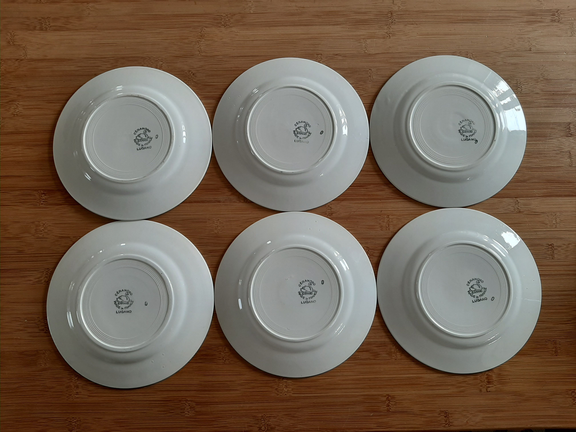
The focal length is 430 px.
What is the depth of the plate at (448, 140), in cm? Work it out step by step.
Edge pixels: (370, 131), (526, 131)
Real size ≈ 19.6 cm
Apparent size = 526 - 370 = 156 px
Distance from the camera = focal length · real size / apparent size = 430 · 19.6 / 156 = 54.0 cm
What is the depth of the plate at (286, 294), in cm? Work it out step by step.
Edge pixels: (295, 211), (295, 377)
Real size ≈ 19.9 cm
Apparent size = 377 - 211 = 166 px
Distance from the camera = focal length · real size / apparent size = 430 · 19.9 / 166 = 51.5 cm
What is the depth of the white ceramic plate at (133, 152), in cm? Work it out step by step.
Edge pixels: (53, 143), (212, 143)
Real size ≈ 19.8 cm
Apparent size = 212 - 53 = 159 px
Distance from the camera = focal length · real size / apparent size = 430 · 19.8 / 159 = 53.5 cm
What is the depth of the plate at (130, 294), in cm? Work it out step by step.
Edge pixels: (134, 220), (134, 387)
Real size ≈ 20.0 cm
Apparent size = 387 - 220 = 167 px
Distance from the camera = focal length · real size / apparent size = 430 · 20.0 / 167 = 51.5 cm
